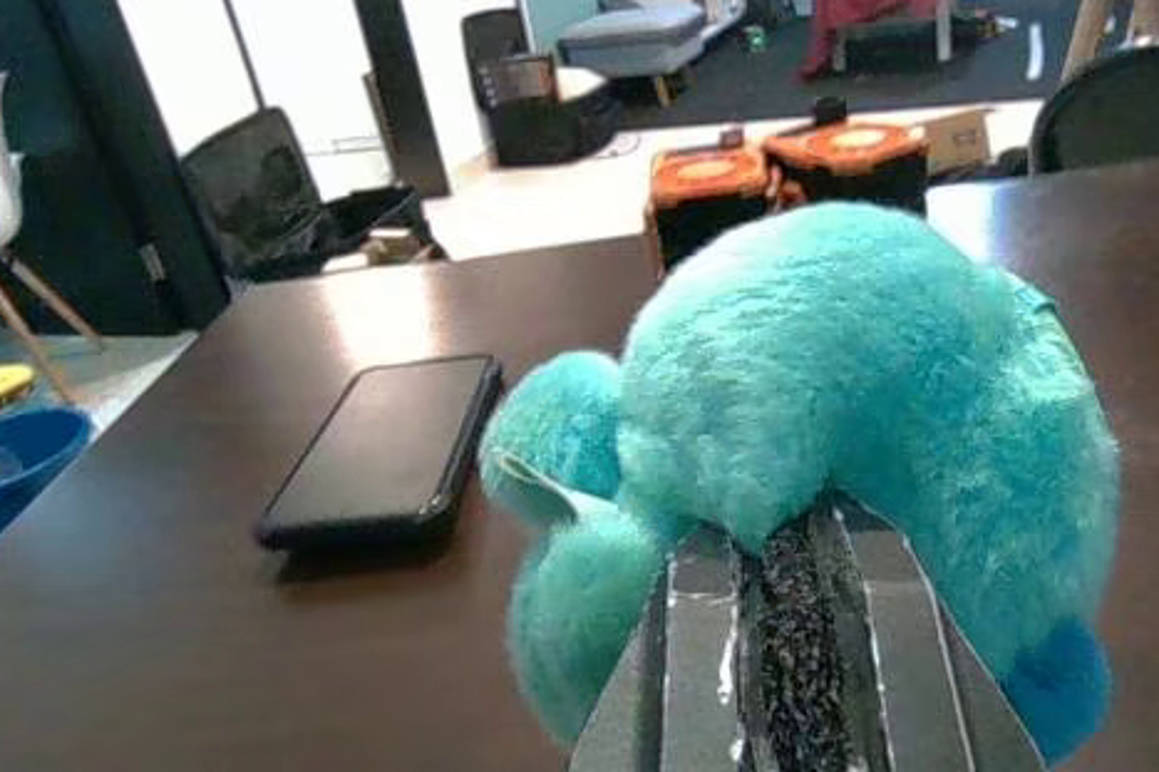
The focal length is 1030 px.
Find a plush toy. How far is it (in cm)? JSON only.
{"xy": [820, 403], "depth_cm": 10.9}
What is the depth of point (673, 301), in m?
0.12
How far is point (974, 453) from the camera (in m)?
0.12
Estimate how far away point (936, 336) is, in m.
0.12
